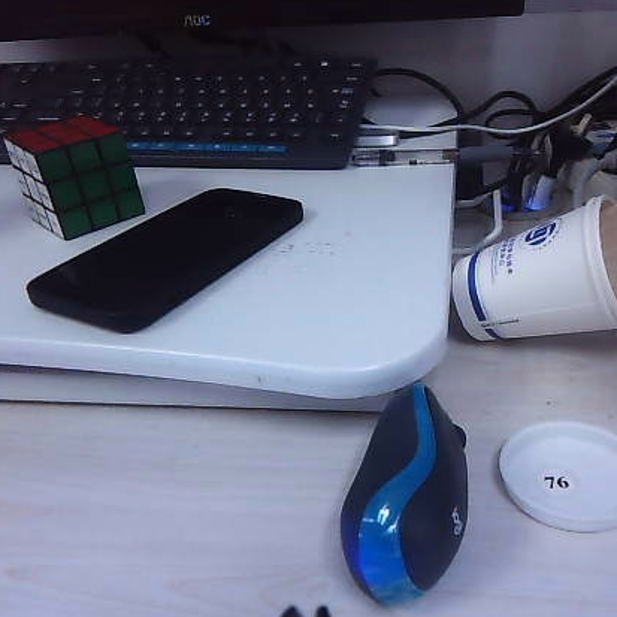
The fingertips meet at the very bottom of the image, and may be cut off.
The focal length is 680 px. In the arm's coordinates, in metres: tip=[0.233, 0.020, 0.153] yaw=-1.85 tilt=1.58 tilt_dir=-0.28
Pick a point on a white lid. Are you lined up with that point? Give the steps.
White lid: at (575, 474)
Going straight down, the gripper lands: below the image
Error right in the image ≈ 0.093 m
Error up in the image ≈ 0.188 m
Image right, in the arm's axes = (cos(yaw), sin(yaw)) = (cos(-1.85), sin(-1.85)) = (-0.276, -0.961)
Image up, in the arm's axes = (-sin(yaw), cos(yaw)) = (0.961, -0.276)
Move = error right · image right + error up · image up = 0.093 · (-0.276, -0.961) + 0.188 · (0.961, -0.276) = (0.155, -0.141) m
New position = tip + move = (0.233, 0.020) + (0.155, -0.141) = (0.388, -0.121) m
Distance to move = √(0.155² + (-0.141)²) = 0.210 m
Lined up (within 0.02 m)? 0.210 ≥ 0.02, so no
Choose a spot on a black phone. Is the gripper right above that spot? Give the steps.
Black phone: at (166, 256)
Going straight down, the gripper lands: below the image
Error right in the image ≈ -0.123 m
Error up in the image ≈ 0.298 m
Image right, in the arm's axes = (cos(yaw), sin(yaw)) = (cos(-1.85), sin(-1.85)) = (-0.276, -0.961)
Image up, in the arm's axes = (-sin(yaw), cos(yaw)) = (0.961, -0.276)
Move = error right · image right + error up · image up = -0.123 · (-0.276, -0.961) + 0.298 · (0.961, -0.276) = (0.320, 0.036) m
New position = tip + move = (0.233, 0.020) + (0.320, 0.036) = (0.553, 0.056) m
Distance to move = √(0.320² + 0.036²) = 0.322 m
Lined up (within 0.02 m)? 0.322 ≥ 0.02, so no
